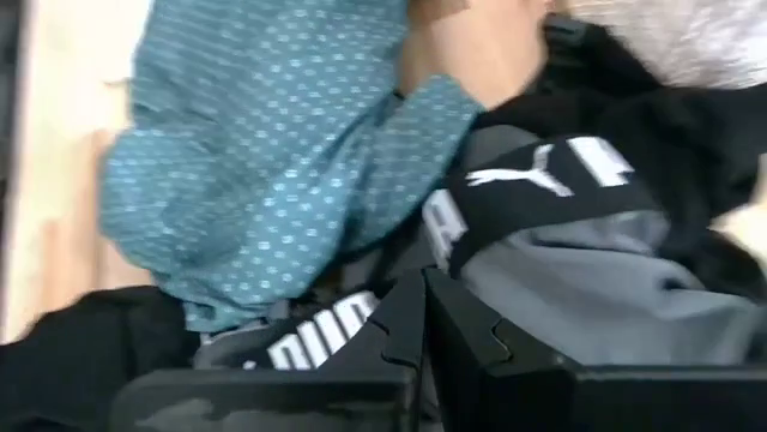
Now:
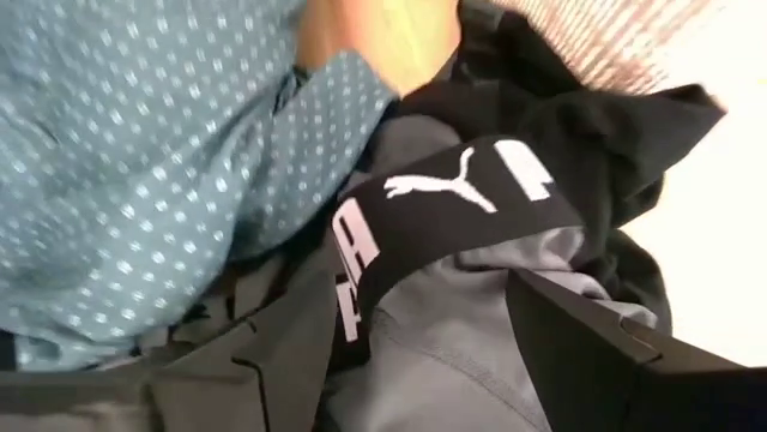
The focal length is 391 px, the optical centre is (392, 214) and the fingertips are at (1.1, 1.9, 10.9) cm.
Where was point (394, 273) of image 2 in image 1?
[475, 244]
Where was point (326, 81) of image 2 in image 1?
[420, 100]
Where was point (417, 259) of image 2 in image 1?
[495, 232]
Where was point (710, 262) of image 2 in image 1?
out of view
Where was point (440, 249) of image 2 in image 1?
[515, 224]
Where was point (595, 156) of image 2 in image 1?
[680, 149]
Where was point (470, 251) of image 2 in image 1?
[543, 228]
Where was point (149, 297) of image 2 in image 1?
[279, 271]
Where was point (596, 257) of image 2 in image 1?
[689, 248]
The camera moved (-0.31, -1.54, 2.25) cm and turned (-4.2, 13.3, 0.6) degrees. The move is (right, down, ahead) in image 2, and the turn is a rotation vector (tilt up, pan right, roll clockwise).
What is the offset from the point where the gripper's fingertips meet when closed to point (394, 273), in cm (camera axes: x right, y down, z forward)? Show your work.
Match in image 1: (475, 244)
Lens distortion: small
Corrected for the turn = (475, 244) rotated by (4.2, -13.3, -0.6) degrees = (383, 214)
Disparity in y = 214 − 273 = -59 px
Pixels from centre = 214 − 214 = 0 px
Depth = (focal length × move down − pixels from centre × move ahead) / disparity = (391 × (-1.54) − 0 × 2.25) / (-59) = (-602.14 − 0) / (-59) = -602.14 / (-59) = 10.2 cm
Right of the camera = (x − centre x) × depth / focal length = (394 − 392) × 10.2 / 391 = 0.1 cm
Down from the camera = (y − centre y) × depth / focal length = (273 − 214) × 10.2 / 391 = 1.5 cm
Offset = (right, down, depth) − fingertips = (0.1, 1.5, 10.2) − (1.1, 1.9, 10.9) = (-1.0, -0.4, -0.7) cm
Would the fingertips close on that exact spot? yes
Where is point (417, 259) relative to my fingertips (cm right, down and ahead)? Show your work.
Match in image 1: (495, 232)
Lens distortion: small
Corrected for the turn = (495, 232) rotated by (4.2, -13.3, -0.6) degrees = (402, 202)
Disparity in y = 202 − 259 = -57 px
Pixels from centre = 202 − 214 = -12 px
Depth = (focal length × move down − pixels from centre × move ahead) / disparity = (391 × (-1.54) − (-12) × 2.25) / (-57) = (-602.14 − (-27)) / (-57) = -575.14 / (-57) = 10.1 cm
Right of the camera = (x − centre x) × depth / focal length = (417 − 392) × 10.1 / 391 = 0.6 cm
Down from the camera = (y − centre y) × depth / focal length = (259 − 214) × 10.1 / 391 = 1.2 cm
Offset = (right, down, depth) − fingertips = (0.6, 1.2, 10.1) − (1.1, 1.9, 10.9) = (-0.5, -0.7, -0.8) cm
Would the fingertips close on that exact spot? yes
